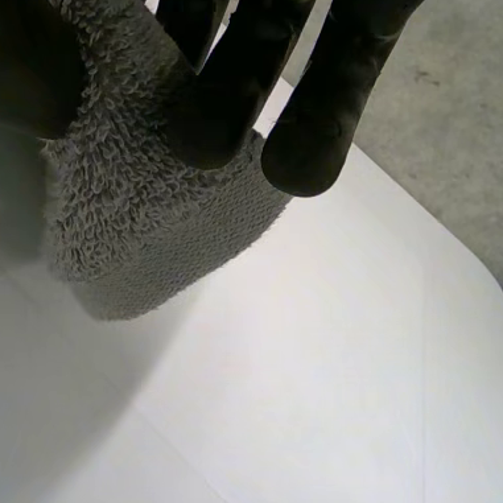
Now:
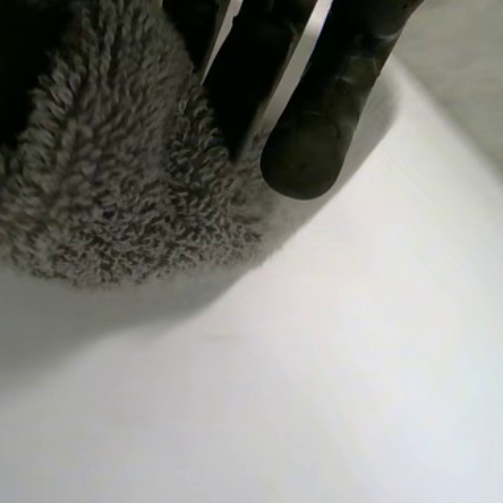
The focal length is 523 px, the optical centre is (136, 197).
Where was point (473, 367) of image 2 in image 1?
[242, 283]
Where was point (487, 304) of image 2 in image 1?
[282, 237]
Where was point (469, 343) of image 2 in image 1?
[244, 266]
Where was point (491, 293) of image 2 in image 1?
[291, 229]
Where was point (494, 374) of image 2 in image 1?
[266, 287]
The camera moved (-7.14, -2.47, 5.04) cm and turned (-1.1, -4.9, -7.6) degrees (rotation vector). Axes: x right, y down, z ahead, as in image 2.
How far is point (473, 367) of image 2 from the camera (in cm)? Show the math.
In image 1: (242, 283)
Lens distortion: small
Without the rotation = (242, 283) rotated by (1.1, 4.9, 7.6) degrees = (277, 291)
Parallax in x = 277 - 473 = -196 px
Pixels from centre = 277 - 136 = 141 px
Depth = (focal length * move right - pixels from centre * move ahead) / parallax = (523 * (-7.14) - 141 * 5.04) / (-196) = (-3734.22 - 710.64) / (-196) = -4444.86 / (-196) = 22.7 cm
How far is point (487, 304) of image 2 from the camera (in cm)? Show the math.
In image 1: (282, 237)
Lens distortion: too large to triangulate
Depth ≈ 28.1 cm
